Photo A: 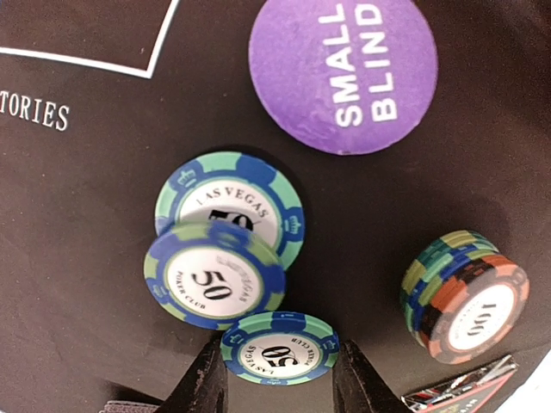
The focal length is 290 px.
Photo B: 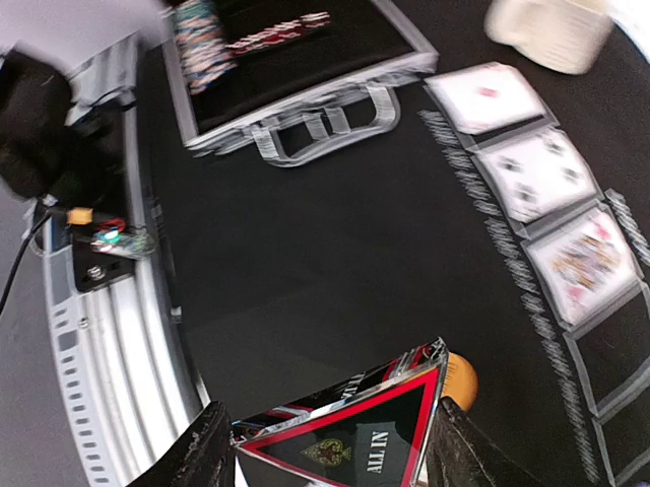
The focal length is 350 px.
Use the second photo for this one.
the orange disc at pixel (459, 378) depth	20 centimetres
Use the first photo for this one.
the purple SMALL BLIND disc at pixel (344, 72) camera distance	6 centimetres
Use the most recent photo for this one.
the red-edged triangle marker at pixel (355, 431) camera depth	9 centimetres
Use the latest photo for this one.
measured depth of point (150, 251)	25 centimetres
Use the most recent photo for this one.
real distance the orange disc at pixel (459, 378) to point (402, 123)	19 centimetres
